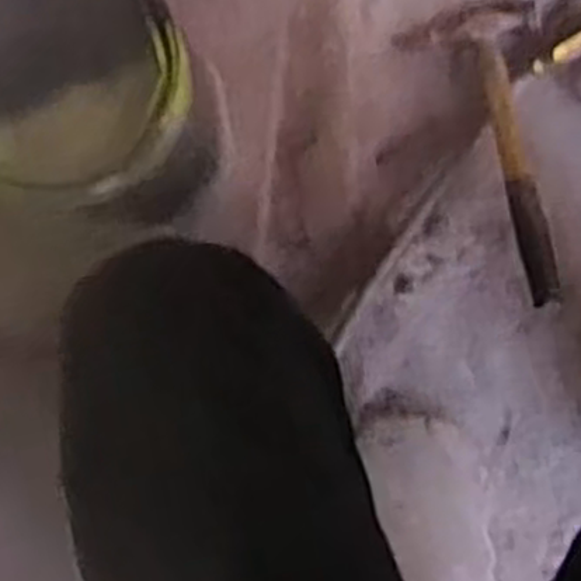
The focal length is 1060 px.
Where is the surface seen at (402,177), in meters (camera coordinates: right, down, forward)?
(0.091, -0.092, 0.870)

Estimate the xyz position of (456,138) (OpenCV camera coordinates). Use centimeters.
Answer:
(13.4, -12.2, 85.8)

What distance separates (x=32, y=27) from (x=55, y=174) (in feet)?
0.417

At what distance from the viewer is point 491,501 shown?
0.848 meters

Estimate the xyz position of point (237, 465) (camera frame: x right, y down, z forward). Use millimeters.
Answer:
(-33, 110, 665)

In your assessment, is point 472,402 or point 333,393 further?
point 472,402

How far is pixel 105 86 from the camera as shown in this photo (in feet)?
2.170

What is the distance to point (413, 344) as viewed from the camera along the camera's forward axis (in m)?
0.856

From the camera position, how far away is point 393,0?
2.843 ft

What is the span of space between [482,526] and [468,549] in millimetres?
21

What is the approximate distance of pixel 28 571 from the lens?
2.894 feet

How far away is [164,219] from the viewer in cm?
79.7

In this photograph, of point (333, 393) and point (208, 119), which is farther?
point (208, 119)

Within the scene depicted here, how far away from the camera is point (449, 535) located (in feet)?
2.771

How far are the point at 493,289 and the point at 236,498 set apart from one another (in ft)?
1.003

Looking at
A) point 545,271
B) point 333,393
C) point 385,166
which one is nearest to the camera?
point 333,393

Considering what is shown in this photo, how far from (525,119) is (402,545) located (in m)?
0.352

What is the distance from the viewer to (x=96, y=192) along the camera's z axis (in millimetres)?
664

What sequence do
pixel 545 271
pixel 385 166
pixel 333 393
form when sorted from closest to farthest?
pixel 333 393 < pixel 545 271 < pixel 385 166

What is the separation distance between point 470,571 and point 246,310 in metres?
0.316

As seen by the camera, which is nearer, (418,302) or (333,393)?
(333,393)

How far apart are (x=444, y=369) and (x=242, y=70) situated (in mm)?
286

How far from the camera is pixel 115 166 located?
663 millimetres
